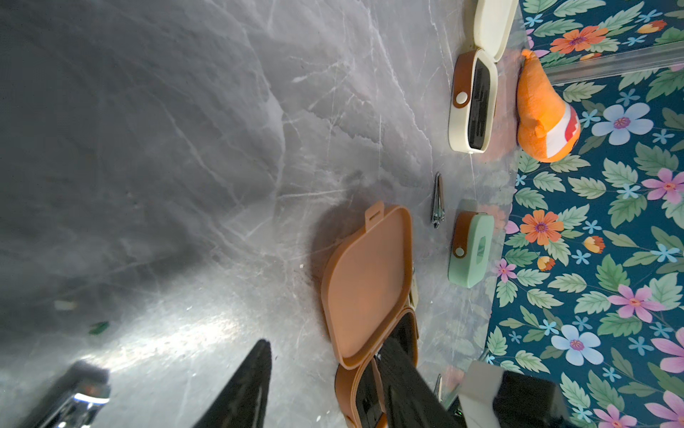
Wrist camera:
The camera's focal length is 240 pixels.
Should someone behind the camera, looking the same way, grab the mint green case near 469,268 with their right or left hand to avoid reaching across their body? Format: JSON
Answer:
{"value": "right"}
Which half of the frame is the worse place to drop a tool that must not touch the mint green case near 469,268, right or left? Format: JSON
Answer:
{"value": "right"}
